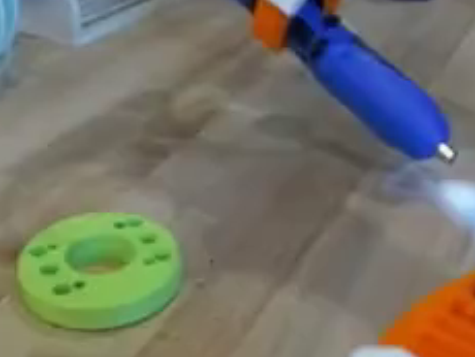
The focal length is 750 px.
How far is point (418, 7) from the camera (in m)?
0.858
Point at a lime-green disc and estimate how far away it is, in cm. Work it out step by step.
Location: (102, 261)
Endpoints: (17, 271), (180, 271)
Span in pixels = 180 − 17 = 163 px
Real span ≈ 8.8 cm
Depth = focal length × real span ÷ span in pixels = 750 × 8.8 ÷ 163 = 40.5 cm
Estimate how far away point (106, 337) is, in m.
0.400
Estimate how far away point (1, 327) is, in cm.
40.3
